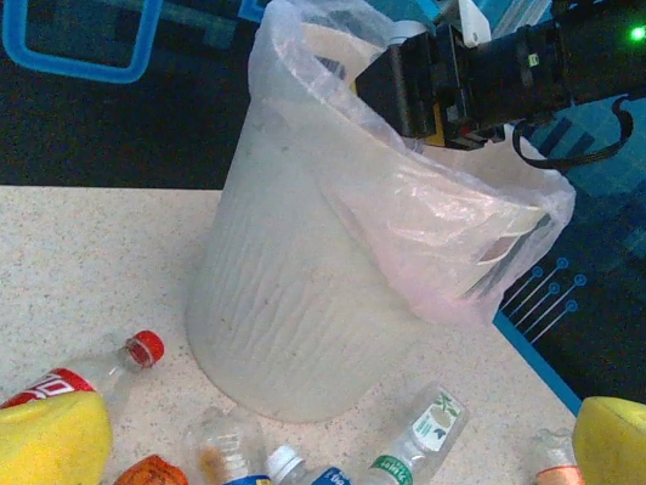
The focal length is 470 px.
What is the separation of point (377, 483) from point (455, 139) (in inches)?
11.39

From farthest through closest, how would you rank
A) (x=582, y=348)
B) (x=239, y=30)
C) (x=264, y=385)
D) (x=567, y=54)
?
(x=582, y=348) > (x=239, y=30) > (x=264, y=385) > (x=567, y=54)

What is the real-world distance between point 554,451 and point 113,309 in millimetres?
499

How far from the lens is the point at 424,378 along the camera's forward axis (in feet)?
1.93

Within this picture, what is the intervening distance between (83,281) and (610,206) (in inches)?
27.38

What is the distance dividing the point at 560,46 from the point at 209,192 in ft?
1.69

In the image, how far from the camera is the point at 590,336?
70.3 centimetres

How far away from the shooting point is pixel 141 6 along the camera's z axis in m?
0.48

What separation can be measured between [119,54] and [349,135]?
1.153ft

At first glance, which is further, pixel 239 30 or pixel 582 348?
pixel 582 348

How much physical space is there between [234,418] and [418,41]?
31.3 centimetres

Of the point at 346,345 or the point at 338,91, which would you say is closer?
the point at 338,91

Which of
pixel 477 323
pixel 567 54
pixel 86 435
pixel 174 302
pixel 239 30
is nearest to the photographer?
pixel 86 435

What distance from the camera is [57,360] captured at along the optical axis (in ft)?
1.33

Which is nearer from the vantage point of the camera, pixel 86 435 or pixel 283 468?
pixel 86 435

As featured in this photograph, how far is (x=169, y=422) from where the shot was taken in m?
0.41

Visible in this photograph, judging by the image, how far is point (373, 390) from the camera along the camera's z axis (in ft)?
1.76

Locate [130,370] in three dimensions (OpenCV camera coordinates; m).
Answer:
(-0.165, 0.110, 0.408)

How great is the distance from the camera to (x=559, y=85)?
282mm

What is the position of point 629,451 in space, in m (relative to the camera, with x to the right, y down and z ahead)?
(0.050, 0.034, 0.075)

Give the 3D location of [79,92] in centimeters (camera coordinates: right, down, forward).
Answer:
(-25.8, -15.8, 50.5)

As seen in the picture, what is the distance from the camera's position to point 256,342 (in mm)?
394

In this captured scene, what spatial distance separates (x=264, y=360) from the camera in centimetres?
40.1
